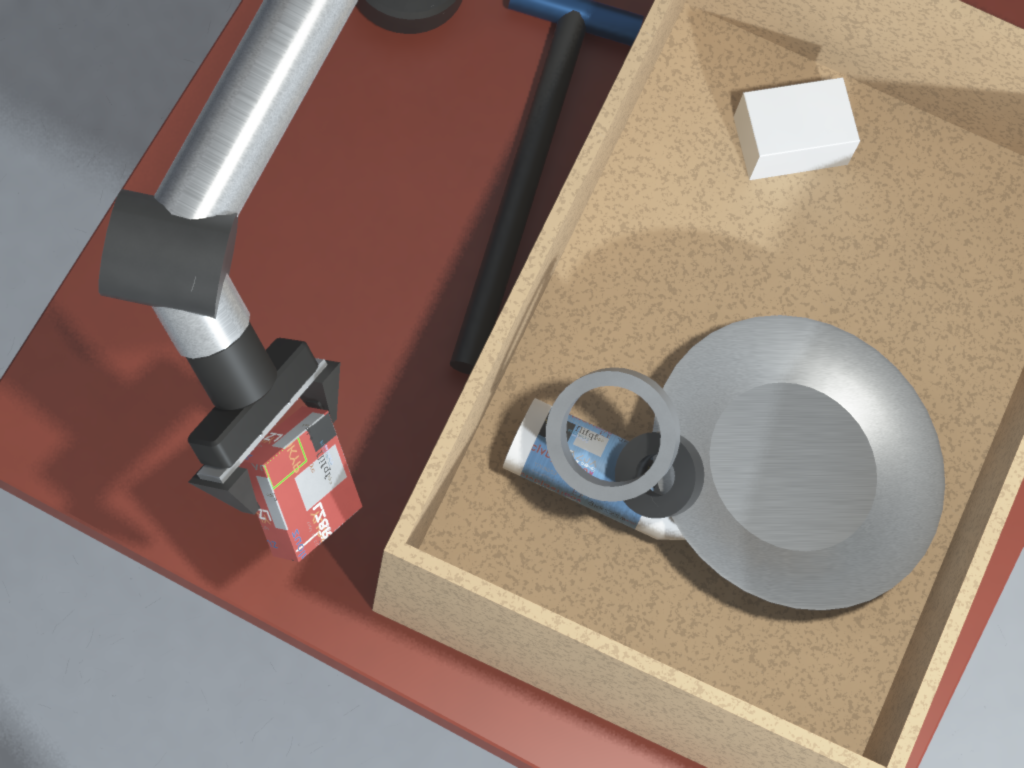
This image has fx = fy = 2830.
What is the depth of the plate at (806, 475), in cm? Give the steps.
Physical size ≈ 24.0 cm
Edge pixels: (796, 317), (816, 609)
Size in the image = sqrt((816 - 796)^2 + (609 - 317)^2) = 293 px
Distance = focal length * physical size / size in the image = 2830 * 24.0 / 293 = 231.8 cm
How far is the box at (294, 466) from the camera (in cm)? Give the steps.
Physical size ≈ 9.1 cm
Edge pixels: (279, 425), (321, 541)
Size in the image = sqrt((321 - 279)^2 + (541 - 425)^2) = 123 px
Distance = focal length * physical size / size in the image = 2830 * 9.1 / 123 = 209.4 cm
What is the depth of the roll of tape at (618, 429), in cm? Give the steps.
Physical size ≈ 10.2 cm
Edge pixels: (559, 474), (666, 394)
Size in the image = sqrt((666 - 559)^2 + (474 - 394)^2) = 134 px
Distance = focal length * physical size / size in the image = 2830 * 10.2 / 134 = 215.4 cm
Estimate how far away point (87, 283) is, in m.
2.245
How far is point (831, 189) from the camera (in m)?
2.331
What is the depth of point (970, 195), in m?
2.341
